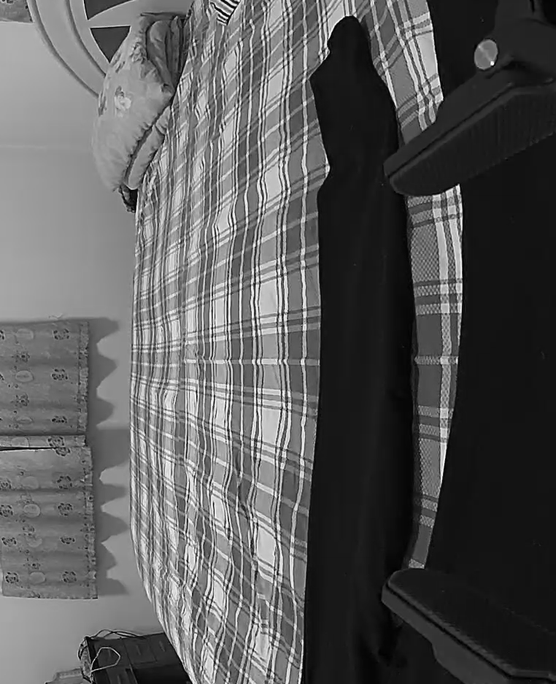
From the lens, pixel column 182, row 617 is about 0.86 metres away.
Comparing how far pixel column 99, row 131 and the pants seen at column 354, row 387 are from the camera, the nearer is the pants seen at column 354, row 387.
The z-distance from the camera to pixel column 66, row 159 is 2.13 metres.
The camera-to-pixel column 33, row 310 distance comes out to 2.07 metres.
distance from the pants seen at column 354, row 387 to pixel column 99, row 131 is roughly 1.35 metres
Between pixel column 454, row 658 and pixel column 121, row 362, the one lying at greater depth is pixel column 121, row 362.
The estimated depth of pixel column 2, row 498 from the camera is 1.87 metres.
